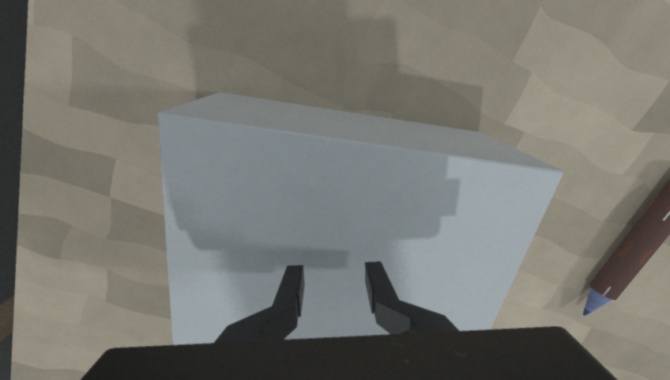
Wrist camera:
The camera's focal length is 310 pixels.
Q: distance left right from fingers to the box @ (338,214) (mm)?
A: Right: 2 millimeters
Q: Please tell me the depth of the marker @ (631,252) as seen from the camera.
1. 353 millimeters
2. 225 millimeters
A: 2
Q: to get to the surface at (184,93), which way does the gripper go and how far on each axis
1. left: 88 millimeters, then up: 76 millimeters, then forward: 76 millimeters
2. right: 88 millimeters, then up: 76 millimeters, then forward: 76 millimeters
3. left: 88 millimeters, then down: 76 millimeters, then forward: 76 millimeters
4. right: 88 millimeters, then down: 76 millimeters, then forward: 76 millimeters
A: 1
